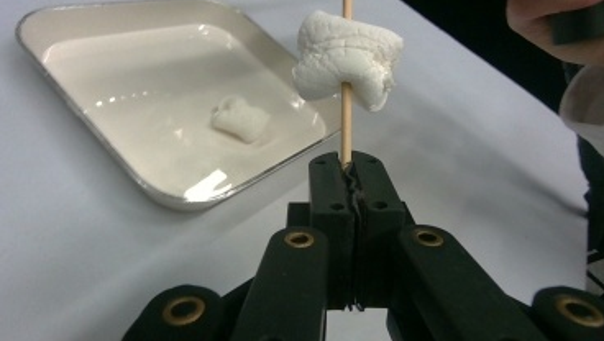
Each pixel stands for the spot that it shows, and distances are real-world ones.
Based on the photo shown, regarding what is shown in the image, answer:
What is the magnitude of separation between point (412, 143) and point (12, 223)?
255 millimetres

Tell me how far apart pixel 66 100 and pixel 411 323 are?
0.174 meters

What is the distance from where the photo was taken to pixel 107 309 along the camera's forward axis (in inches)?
5.29

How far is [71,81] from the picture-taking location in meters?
0.194

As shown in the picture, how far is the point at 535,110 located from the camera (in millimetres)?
447

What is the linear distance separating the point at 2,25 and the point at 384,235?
244mm

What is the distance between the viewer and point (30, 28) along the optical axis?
0.188m

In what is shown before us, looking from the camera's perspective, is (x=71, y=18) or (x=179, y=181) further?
(x=71, y=18)

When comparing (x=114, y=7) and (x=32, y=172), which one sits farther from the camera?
(x=114, y=7)

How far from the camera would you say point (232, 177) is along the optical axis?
0.194 meters

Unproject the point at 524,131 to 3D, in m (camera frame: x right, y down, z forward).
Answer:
(0.248, -0.043, 0.390)

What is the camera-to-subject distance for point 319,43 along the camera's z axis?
140 mm

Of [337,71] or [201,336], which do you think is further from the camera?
[337,71]

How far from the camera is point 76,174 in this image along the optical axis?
16.3 cm

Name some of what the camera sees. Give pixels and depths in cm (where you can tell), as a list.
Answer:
- white tray (84, 89): 19.4 cm
- wooden skewer (345, 127)

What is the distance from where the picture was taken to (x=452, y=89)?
385 millimetres

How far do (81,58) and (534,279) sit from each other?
12.64 inches

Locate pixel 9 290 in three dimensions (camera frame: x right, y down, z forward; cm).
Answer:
(-10.3, 4.3, 12.7)
